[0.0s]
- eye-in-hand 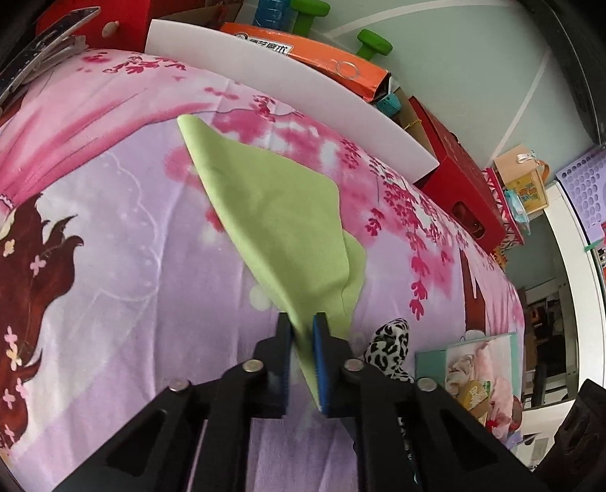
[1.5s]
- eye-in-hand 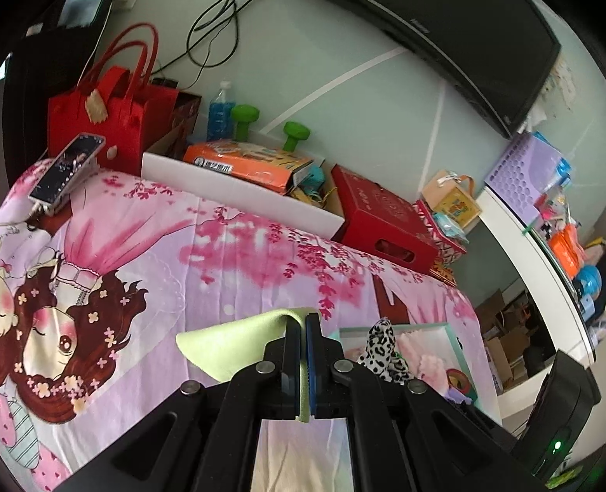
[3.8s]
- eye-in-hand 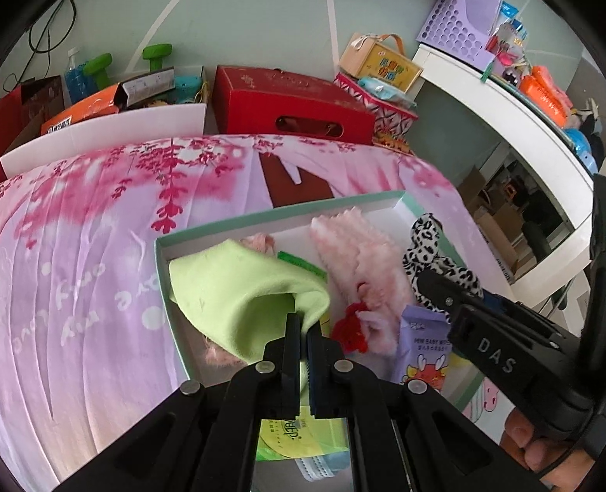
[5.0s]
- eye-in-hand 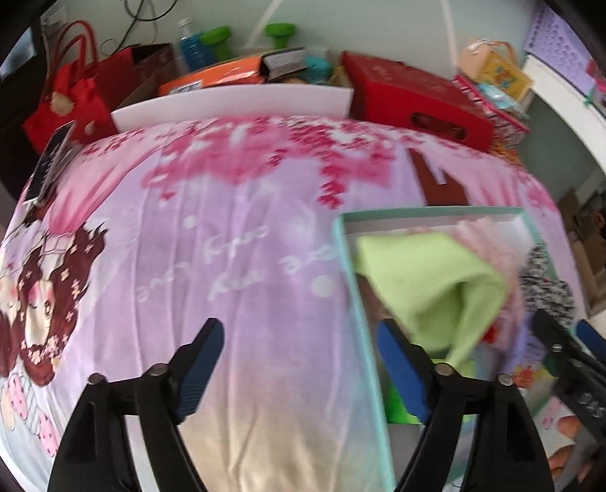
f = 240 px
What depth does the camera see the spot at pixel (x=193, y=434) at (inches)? ~4.6 inches
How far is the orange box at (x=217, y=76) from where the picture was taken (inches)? ~11.3 inches
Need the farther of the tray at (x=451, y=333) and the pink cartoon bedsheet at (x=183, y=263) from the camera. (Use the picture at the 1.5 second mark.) the tray
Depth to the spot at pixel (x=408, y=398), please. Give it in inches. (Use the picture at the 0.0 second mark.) ~2.4 inches
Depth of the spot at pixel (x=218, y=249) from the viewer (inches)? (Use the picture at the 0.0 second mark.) ~4.6 inches
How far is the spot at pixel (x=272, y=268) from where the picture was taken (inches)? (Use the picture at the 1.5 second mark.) ~13.6 inches
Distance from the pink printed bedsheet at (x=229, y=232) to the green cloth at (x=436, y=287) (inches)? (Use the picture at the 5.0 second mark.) ~6.5 inches
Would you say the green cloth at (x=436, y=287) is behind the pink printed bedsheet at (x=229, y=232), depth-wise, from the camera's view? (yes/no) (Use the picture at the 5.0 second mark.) no
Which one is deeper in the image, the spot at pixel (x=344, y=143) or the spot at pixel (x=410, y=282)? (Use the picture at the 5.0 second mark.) the spot at pixel (x=344, y=143)
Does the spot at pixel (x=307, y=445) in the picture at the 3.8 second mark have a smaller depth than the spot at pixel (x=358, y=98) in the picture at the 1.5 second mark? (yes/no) yes
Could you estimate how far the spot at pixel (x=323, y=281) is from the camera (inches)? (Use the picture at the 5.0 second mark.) ~7.3 inches
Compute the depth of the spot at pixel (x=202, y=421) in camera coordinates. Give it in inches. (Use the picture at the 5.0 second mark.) ~4.8 inches
